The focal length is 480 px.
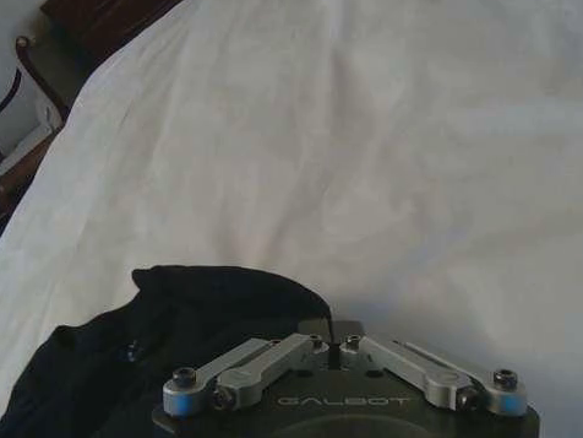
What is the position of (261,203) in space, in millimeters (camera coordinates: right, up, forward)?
(-25, 13, 400)

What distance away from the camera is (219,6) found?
3.064 ft

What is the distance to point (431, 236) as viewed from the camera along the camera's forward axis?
0.277 metres

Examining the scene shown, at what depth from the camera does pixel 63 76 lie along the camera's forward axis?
2.726 meters

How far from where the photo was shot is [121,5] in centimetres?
260.6

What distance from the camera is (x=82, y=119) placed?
108.2cm

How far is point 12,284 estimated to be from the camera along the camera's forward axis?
655mm

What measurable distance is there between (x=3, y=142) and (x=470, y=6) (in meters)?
3.781

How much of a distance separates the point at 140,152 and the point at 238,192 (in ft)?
0.940

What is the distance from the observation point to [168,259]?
0.430m

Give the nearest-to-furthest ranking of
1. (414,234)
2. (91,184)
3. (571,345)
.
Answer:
(571,345), (414,234), (91,184)

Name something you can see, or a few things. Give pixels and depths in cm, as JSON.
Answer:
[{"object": "dark cloth", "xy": [102, 387], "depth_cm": 33.6}]

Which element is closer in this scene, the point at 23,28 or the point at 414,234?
the point at 414,234

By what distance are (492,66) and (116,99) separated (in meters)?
0.804

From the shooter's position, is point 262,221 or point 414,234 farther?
point 262,221

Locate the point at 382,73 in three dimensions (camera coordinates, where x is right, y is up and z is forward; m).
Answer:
(0.077, 0.122, 0.400)

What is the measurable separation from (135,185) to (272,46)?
0.798 feet

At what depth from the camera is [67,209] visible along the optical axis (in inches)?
27.61
